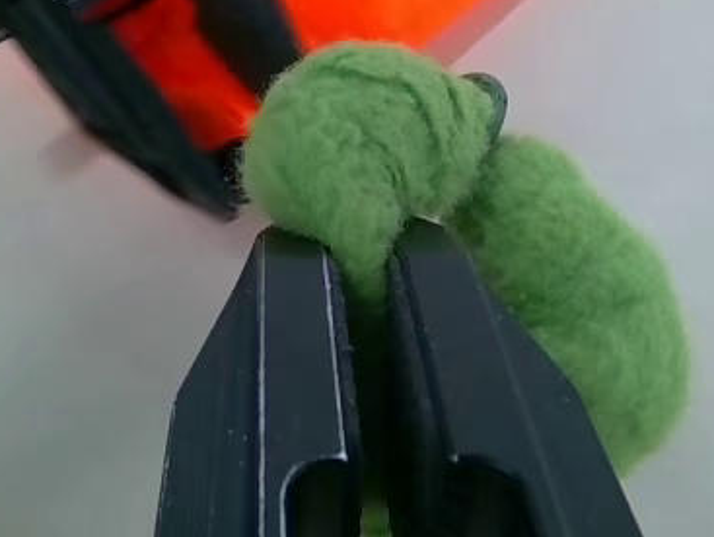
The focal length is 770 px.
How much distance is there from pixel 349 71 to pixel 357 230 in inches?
0.89

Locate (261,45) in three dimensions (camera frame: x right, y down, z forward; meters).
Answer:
(-0.023, -0.053, 0.178)

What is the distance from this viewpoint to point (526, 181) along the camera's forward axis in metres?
0.10

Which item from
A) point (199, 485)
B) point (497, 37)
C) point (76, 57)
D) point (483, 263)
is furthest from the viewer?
point (497, 37)

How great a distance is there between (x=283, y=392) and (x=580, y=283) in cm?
5.0

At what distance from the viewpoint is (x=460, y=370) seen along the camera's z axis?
2.65 inches

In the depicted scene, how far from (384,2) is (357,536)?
8.34 inches

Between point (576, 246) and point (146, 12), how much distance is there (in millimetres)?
157

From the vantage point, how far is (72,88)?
6.42 inches

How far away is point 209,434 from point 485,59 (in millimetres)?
226

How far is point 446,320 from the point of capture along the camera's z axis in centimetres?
7.1

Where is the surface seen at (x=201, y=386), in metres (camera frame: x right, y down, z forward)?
(-0.014, 0.010, 0.067)

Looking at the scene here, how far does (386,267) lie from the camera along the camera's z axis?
3.23 inches

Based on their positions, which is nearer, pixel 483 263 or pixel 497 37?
pixel 483 263

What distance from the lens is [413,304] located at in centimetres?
7.3

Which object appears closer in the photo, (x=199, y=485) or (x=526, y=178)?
(x=199, y=485)

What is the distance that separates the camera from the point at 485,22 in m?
0.27

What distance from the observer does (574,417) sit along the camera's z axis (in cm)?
6.7

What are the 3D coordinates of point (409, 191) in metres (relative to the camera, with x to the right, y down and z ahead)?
(0.006, -0.009, 0.089)

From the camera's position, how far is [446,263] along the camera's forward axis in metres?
0.08

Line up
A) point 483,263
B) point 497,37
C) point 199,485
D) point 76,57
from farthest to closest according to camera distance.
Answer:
point 497,37 → point 76,57 → point 483,263 → point 199,485

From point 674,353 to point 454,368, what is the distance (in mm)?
49
